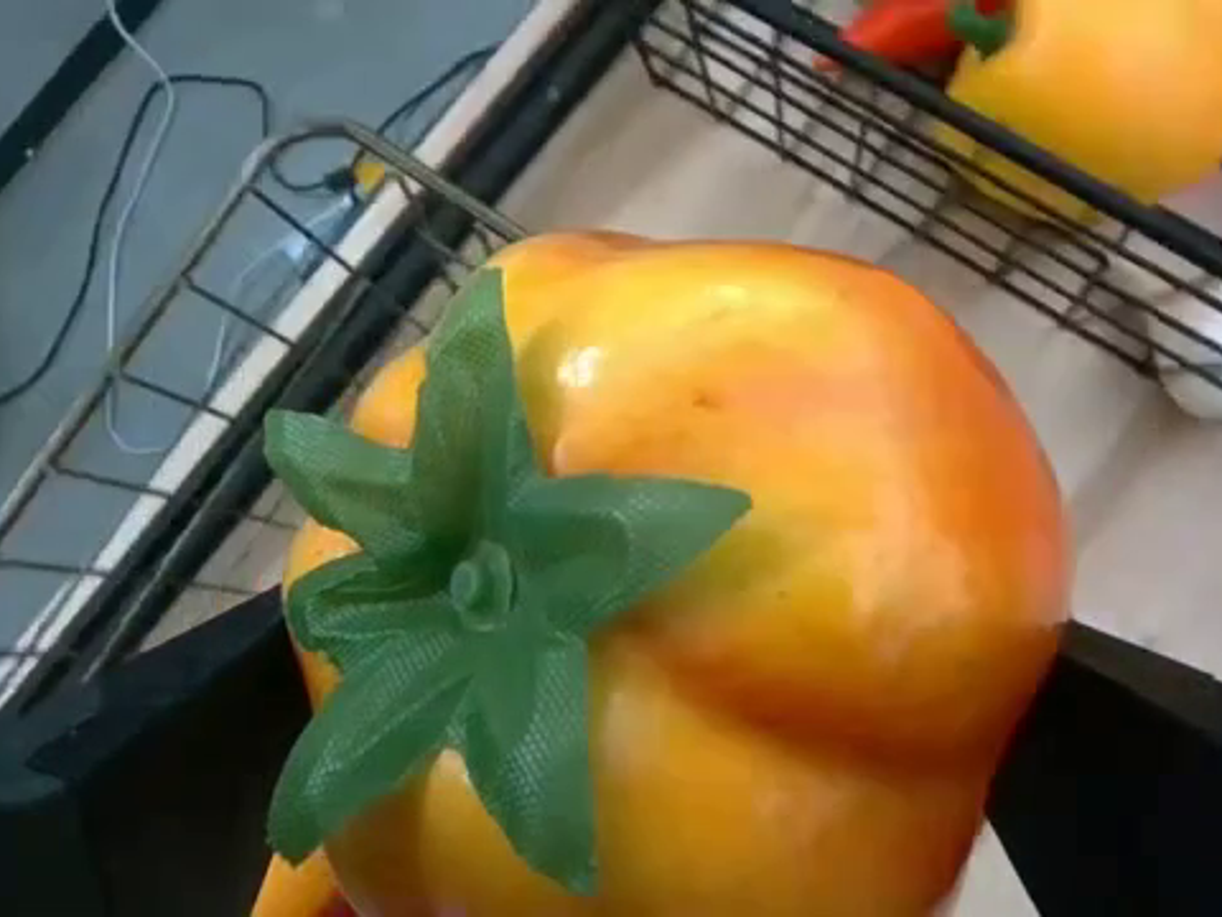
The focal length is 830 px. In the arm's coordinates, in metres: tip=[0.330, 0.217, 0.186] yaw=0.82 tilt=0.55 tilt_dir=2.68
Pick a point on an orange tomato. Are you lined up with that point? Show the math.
Orange tomato: at (709, 566)
Going straight down, the gripper lands at: (630, 611)
Gap right in the picture ≈ 0.010 m
Gap up in the picture ≈ 0.004 m
Picture right, in the arm's axes = (cos(yaw), sin(yaw)) = (cos(0.82), sin(0.82)) = (0.682, 0.731)
Picture up, in the arm's axes = (-sin(yaw), cos(yaw)) = (-0.731, 0.682)
Move = gap right × picture right + gap up × picture up = 0.010 × (0.682, 0.731) + 0.004 × (-0.731, 0.682) = (0.004, 0.010) m
Goal = tip + move = (0.330, 0.217) + (0.004, 0.010) = (0.334, 0.227) m
Distance to move = √(0.004² + 0.010²) = 0.011 m
Lined up (within 0.02 m)? 0.011 < 0.02, so yes
